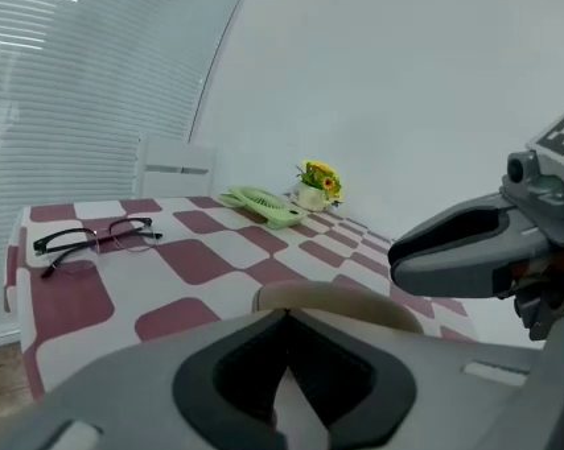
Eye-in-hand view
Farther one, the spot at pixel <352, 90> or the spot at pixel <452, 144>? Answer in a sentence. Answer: It would be the spot at pixel <352, 90>.
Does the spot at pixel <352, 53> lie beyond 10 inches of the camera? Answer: yes
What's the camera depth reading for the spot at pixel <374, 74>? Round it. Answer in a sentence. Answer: It's 22 inches away.
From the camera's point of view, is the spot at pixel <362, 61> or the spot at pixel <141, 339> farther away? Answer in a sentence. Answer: The spot at pixel <362, 61> sits farther back.
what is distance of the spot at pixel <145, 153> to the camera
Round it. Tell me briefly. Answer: 23 inches, roughly.
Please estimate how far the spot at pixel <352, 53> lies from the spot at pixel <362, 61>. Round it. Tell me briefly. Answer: About 2 inches.
